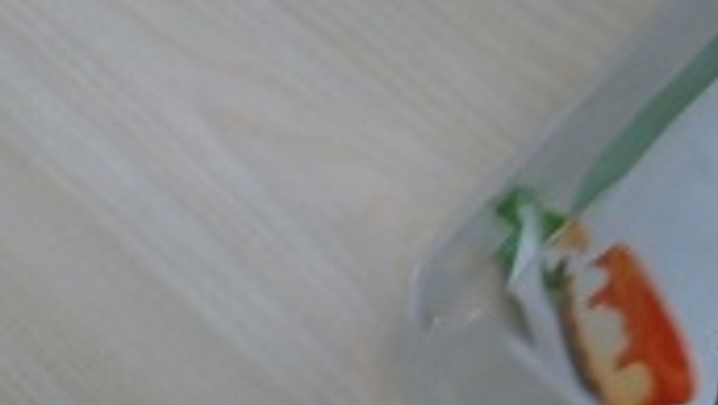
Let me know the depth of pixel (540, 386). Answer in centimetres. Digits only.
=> 27.9
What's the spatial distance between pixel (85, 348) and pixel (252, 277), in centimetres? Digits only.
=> 5.5
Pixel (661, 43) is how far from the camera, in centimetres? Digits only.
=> 35.4
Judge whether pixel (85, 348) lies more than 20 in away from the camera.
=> No
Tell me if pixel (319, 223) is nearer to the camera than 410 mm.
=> Yes
